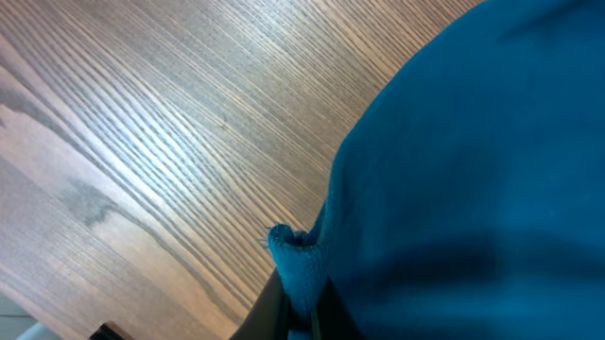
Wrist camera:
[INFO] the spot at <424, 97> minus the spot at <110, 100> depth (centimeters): -4.1
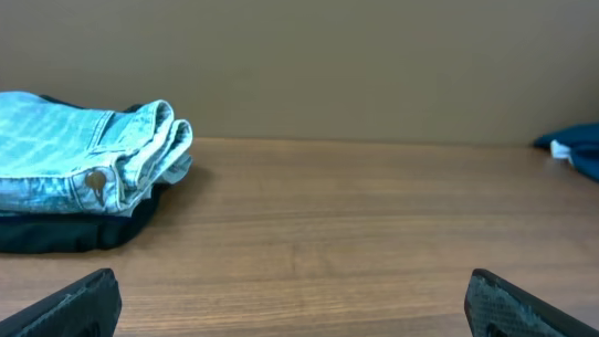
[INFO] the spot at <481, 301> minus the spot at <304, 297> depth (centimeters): -24.5
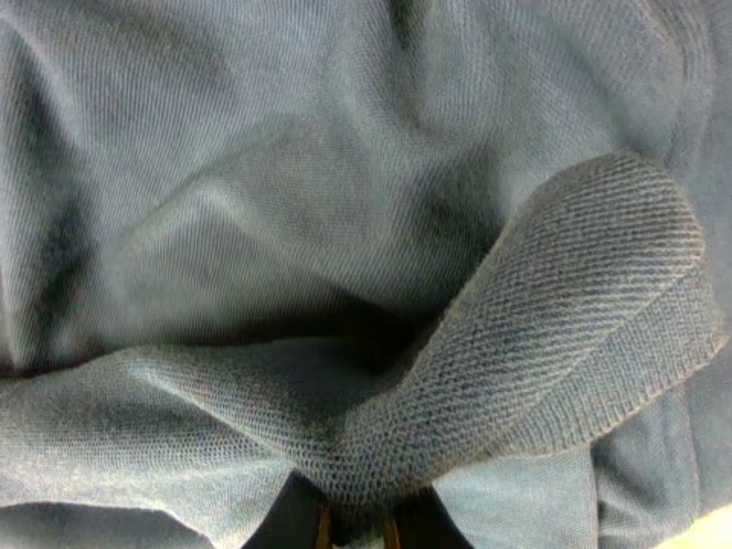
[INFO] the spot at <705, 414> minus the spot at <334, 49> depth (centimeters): 2.3
